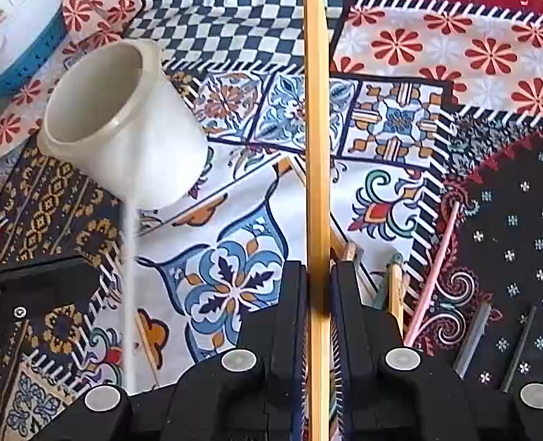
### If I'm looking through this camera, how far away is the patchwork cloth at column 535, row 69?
25.7 cm

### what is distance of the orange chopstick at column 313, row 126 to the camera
12.3 cm

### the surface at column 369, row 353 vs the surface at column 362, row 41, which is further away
The surface at column 362, row 41

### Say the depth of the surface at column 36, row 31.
37.3 cm

